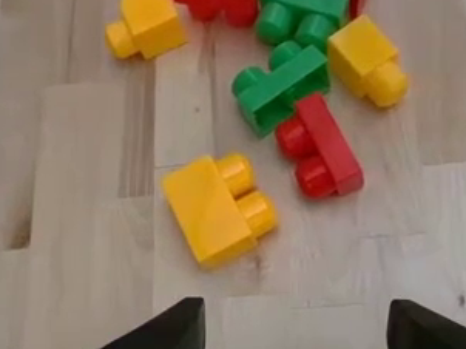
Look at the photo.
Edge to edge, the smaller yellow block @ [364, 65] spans 3.9 centimetres.
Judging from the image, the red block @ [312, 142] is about 6.3 centimetres long.
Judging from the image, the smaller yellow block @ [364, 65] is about 6.1 centimetres long.
